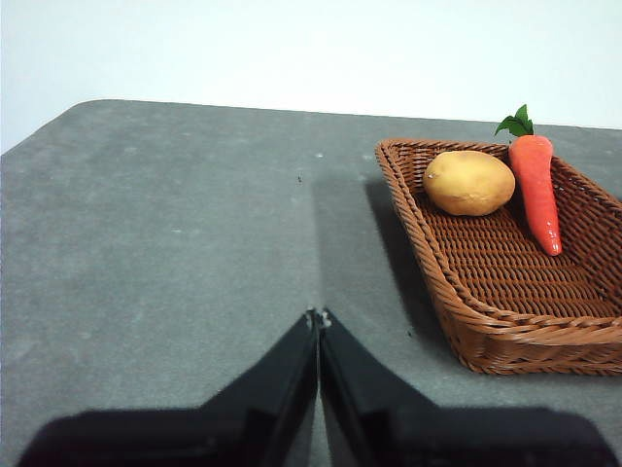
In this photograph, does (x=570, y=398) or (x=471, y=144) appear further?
(x=471, y=144)

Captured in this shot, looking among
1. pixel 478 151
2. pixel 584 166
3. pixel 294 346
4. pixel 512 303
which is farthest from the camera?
pixel 584 166

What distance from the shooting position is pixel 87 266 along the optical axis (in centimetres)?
34.2

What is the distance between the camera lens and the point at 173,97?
731 mm

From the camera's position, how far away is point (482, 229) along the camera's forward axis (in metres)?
0.421

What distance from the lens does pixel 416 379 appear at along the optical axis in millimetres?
275

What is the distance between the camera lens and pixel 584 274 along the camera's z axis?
1.201 feet

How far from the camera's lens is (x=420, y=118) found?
2.565 ft

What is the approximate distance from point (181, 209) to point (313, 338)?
348 mm

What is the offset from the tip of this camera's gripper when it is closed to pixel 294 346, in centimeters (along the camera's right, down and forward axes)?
(-0.6, -0.3, -2.0)

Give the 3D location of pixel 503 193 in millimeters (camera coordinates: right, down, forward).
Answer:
(174, -38, 415)

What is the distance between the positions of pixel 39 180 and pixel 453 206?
41.8 centimetres

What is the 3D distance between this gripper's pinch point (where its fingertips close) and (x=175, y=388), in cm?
16.5

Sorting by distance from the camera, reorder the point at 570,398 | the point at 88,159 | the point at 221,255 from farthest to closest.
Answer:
the point at 88,159 → the point at 221,255 → the point at 570,398

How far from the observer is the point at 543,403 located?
267 mm

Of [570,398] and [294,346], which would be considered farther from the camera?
[570,398]

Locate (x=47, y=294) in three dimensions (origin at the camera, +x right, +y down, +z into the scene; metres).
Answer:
(-0.190, 0.042, 0.312)

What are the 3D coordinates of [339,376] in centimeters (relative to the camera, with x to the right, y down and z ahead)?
(0.4, 2.9, 9.0)

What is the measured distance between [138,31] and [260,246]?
1.599ft

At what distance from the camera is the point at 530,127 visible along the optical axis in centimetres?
46.2

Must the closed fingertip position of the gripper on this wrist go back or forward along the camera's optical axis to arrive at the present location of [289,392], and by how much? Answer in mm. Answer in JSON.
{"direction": "back", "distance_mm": 39}

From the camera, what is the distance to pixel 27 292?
1.021 feet

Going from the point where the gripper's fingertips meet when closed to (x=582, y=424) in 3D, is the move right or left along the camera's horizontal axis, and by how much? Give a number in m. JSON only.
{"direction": "right", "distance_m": 0.032}

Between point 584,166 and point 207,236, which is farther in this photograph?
point 584,166

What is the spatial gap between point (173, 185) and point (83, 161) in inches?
4.83

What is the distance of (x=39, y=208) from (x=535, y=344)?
0.419 meters

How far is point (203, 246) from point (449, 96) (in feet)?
1.859
